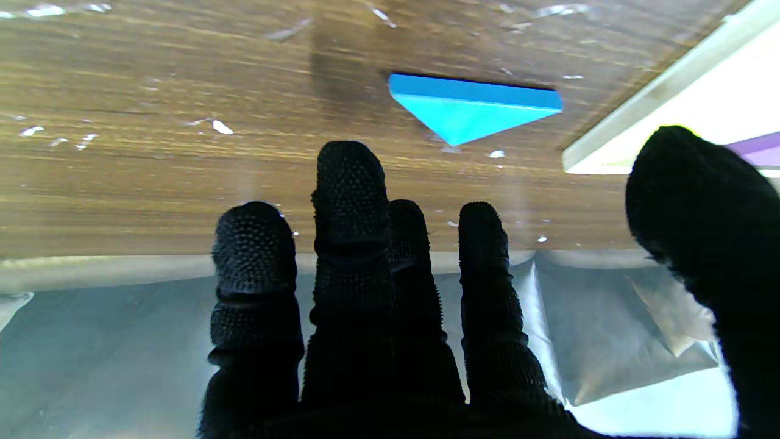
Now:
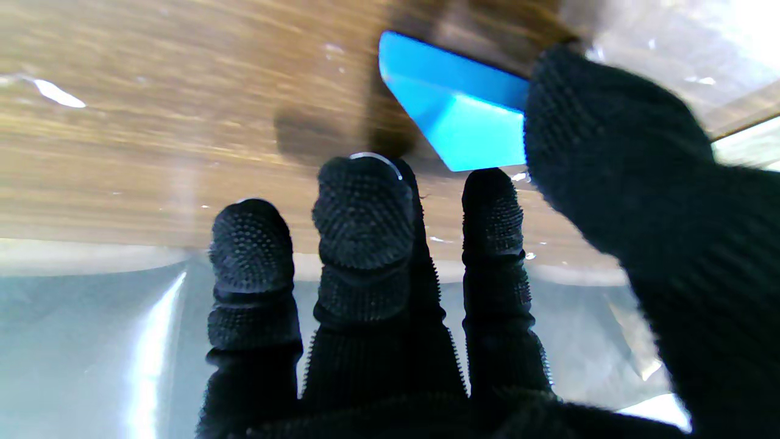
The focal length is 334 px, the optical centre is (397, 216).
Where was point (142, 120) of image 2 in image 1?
[260, 140]
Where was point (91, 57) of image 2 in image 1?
[248, 108]
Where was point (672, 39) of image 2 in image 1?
[535, 65]
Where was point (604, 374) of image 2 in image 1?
[632, 350]
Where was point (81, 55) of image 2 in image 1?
[243, 108]
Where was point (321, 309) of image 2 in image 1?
on the gripper
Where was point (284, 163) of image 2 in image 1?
hidden
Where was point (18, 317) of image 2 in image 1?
[129, 315]
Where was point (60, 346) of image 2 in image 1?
[161, 336]
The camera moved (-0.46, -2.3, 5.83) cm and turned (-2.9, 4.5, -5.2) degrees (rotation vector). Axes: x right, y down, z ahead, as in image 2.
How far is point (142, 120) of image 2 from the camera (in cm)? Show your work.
Match in image 1: (260, 140)
Lens distortion: small
Without the rotation = (260, 140) rotated by (2.9, -4.5, 5.2) degrees = (235, 105)
Disparity in x = 235 − 142 = 93 px
Pixels from centre = 235 − 397 = -162 px
Depth = (focal length × move right − pixels from centre × move ahead) ÷ disparity = (334 × (-0.46) − (-162) × 5.83) ÷ 93 = (-153.64 − (-944.46)) ÷ 93 = 790.82 ÷ 93 = 8.5 cm
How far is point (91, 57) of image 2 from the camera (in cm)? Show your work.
Match in image 1: (248, 108)
Lens distortion: small
Without the rotation = (248, 108) rotated by (2.9, -4.5, 5.2) degrees = (224, 69)
Disparity in x = 224 − 91 = 133 px
Pixels from centre = 224 − 397 = -173 px
Depth = (focal length × move right − pixels from centre × move ahead) ÷ disparity = (334 × (-0.46) − (-173) × 5.83) ÷ 133 = (-153.64 − (-1008.59)) ÷ 133 = 854.95 ÷ 133 = 6.4 cm
